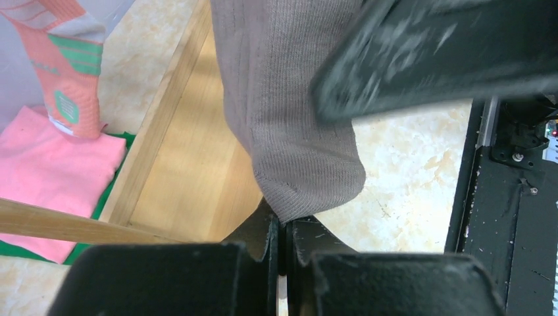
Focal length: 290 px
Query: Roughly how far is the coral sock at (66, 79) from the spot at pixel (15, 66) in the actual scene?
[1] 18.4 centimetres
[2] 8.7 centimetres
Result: 1
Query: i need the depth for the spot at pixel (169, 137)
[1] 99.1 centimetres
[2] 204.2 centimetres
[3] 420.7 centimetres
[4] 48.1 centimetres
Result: 4
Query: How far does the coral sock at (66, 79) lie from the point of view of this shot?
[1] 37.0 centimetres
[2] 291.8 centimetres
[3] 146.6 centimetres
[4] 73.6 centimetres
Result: 1
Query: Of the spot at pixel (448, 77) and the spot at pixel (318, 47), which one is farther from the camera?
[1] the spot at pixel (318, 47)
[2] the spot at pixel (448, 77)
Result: 1
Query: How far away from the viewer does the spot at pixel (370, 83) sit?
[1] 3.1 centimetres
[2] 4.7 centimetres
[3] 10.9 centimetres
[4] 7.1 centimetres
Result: 4
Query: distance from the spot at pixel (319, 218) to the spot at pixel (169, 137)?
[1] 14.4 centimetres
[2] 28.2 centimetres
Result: 2
